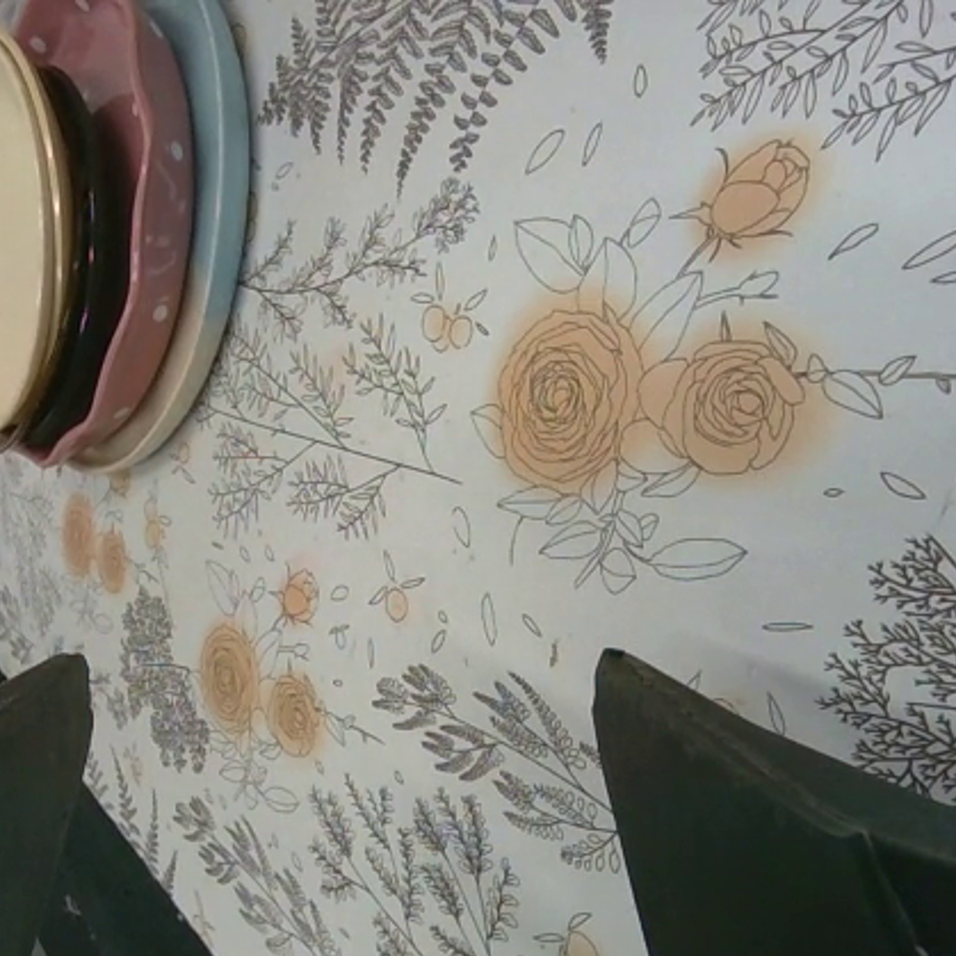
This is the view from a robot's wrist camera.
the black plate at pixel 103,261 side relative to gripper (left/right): left
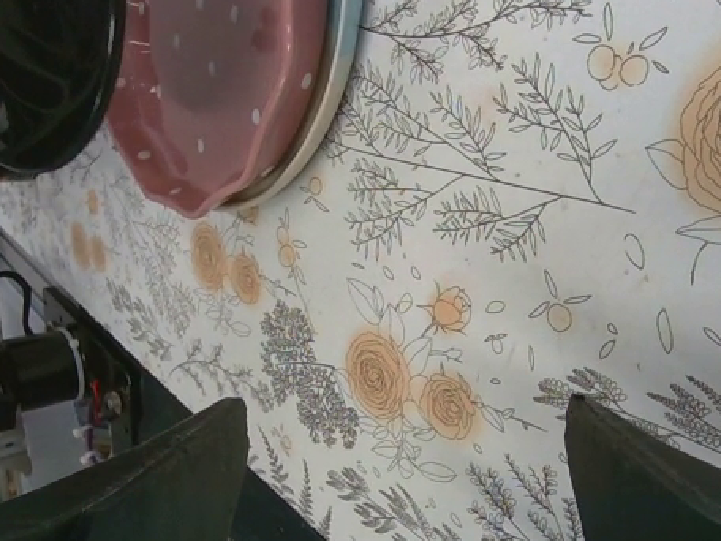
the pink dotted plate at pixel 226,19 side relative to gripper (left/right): left
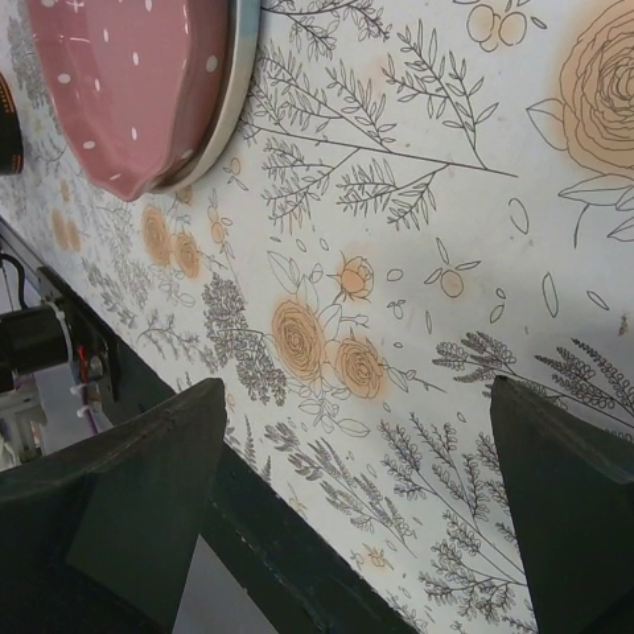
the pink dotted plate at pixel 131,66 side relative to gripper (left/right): left
